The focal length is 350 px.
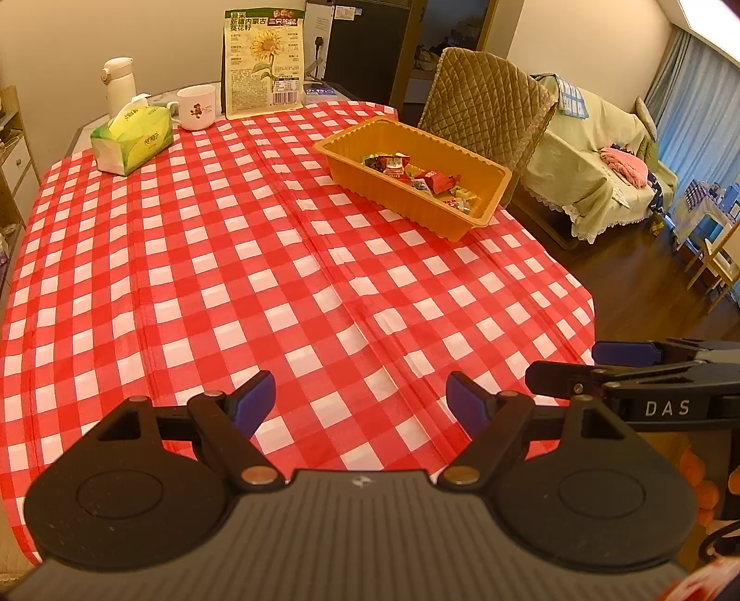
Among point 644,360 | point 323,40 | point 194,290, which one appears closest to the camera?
point 644,360

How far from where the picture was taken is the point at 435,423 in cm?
29.1

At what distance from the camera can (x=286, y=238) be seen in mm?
425

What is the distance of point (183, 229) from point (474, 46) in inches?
171.80

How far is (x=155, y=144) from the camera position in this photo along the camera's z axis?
50.2 centimetres

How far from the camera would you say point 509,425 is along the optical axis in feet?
0.254

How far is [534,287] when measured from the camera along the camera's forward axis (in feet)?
1.467

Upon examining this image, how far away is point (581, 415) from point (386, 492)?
5.7cm

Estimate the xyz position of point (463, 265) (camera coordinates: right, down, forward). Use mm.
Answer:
(138, -37, 450)

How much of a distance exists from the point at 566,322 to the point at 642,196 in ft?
8.923

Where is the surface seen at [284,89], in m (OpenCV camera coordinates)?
(-0.175, -0.467, 0.683)

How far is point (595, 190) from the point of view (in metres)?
1.548

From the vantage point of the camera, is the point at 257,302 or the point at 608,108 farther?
the point at 608,108

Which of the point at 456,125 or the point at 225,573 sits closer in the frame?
the point at 225,573

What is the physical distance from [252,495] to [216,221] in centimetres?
43.5

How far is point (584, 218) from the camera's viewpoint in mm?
1668

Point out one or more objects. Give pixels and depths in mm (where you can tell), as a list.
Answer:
- orange plastic tray (490, 183)
- white flask (119, 86): 461 mm
- green tissue box (132, 139): 447 mm
- white mug (197, 107): 560 mm
- red-and-white checked tablecloth (259, 278): 379 mm
- tall sunflower-seed bag (264, 60): 621 mm

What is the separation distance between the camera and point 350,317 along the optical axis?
0.359m
